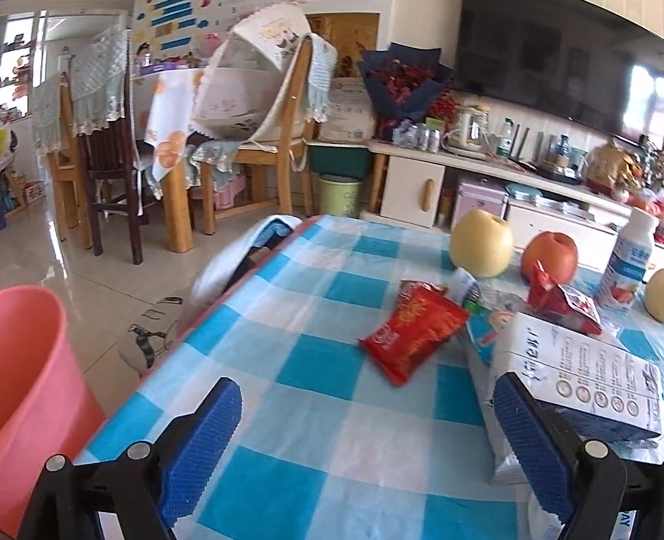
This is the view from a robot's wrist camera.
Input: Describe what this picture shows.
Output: A gripper reaches over a table with snacks, fruit and a white bottle on it, in a home with a dining table and chairs, a cabinet and a wall-mounted television behind.
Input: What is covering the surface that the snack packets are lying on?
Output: A blue and white checked cloth
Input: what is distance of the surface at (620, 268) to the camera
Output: 30.4cm
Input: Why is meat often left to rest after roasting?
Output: Resting helps the meat keep its juices when it is cut.
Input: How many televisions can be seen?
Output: One
